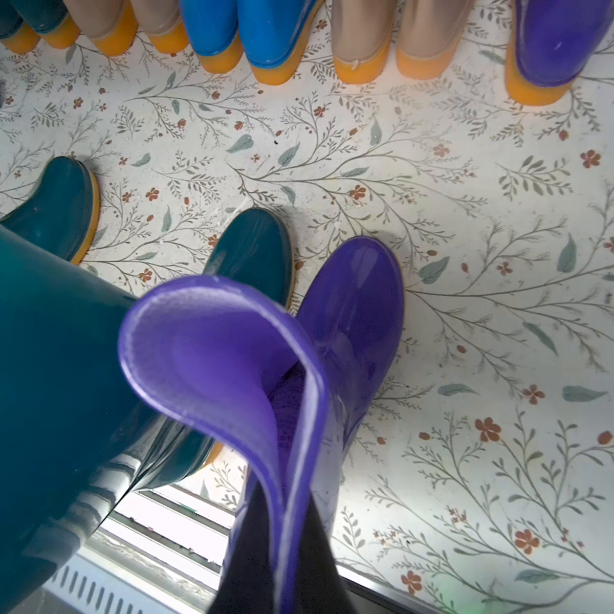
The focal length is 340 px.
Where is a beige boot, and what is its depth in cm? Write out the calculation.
Pixel: (354, 33)
Endpoints: (331, 41), (389, 41)
Span in the image = 389 - 331 = 58 px
Physical span ~ 6.0 cm
Distance = focal length * physical span / span in the image = 340 * 6.0 / 58 = 35.2 cm
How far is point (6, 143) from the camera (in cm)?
48.9
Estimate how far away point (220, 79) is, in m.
0.429
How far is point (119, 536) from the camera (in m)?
0.335
